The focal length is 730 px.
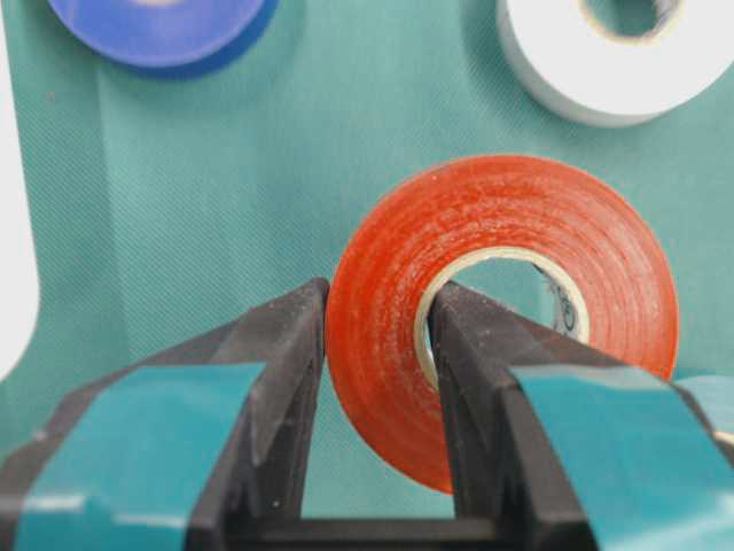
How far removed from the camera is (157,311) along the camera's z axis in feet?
0.79

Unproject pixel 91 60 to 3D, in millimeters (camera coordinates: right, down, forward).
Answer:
(-88, -70, 241)

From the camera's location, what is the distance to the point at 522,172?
0.434 feet

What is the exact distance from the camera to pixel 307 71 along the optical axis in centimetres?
24.1

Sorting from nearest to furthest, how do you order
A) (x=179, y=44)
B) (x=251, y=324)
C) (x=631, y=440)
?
(x=631, y=440) → (x=251, y=324) → (x=179, y=44)

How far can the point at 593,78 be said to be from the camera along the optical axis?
22.3 cm

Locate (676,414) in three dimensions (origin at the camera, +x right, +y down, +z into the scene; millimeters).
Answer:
(34, 15, 77)

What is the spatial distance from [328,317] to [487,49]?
141 mm

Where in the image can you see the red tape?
[504, 303]

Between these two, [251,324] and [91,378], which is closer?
[251,324]

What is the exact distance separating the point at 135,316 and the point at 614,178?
0.539ft

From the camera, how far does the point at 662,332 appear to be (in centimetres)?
13.4

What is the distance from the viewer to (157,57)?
22.3cm

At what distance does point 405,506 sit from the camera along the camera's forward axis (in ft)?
0.79

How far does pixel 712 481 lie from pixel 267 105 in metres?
0.20

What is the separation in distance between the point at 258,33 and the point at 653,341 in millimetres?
162

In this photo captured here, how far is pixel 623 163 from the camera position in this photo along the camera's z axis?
0.24m

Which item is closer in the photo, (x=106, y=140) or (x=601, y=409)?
(x=601, y=409)
